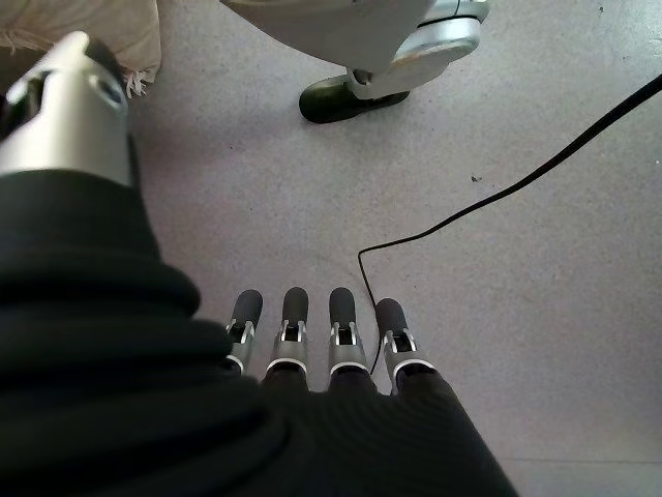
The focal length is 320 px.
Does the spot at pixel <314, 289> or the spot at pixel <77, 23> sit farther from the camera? spot at pixel <314, 289>
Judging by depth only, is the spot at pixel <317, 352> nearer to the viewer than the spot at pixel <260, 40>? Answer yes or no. no
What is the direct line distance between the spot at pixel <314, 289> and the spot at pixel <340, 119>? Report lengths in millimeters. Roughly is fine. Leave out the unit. 313
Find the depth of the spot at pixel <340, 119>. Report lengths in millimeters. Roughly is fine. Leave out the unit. 522
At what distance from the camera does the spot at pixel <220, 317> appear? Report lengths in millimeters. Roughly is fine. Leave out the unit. 690
